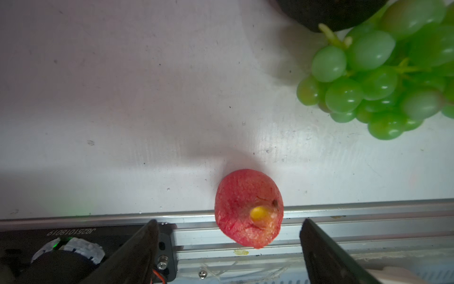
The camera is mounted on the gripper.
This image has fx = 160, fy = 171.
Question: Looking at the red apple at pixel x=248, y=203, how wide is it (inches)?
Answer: It measures about 2 inches.

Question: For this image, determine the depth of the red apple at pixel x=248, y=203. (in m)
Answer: It's roughly 0.12 meters from the lens.

